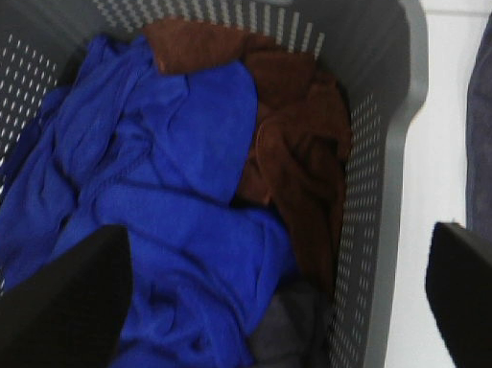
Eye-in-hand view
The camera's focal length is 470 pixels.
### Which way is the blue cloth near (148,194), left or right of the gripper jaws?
Relative to the gripper, the blue cloth near (148,194) is on the left.

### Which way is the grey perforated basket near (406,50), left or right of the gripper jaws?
Relative to the gripper, the grey perforated basket near (406,50) is on the right.

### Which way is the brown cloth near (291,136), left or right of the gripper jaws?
Relative to the gripper, the brown cloth near (291,136) is on the right.

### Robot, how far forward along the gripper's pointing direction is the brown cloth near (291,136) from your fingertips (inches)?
Ignoring sideways offset, the brown cloth near (291,136) is ahead of the fingertips along the gripper's axis by 9.6in.

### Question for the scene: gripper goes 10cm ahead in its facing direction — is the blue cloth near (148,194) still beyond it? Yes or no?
Yes

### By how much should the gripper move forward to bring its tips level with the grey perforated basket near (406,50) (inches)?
Along where the gripper points, the separation between its tips and the grey perforated basket near (406,50) is 5.7in.

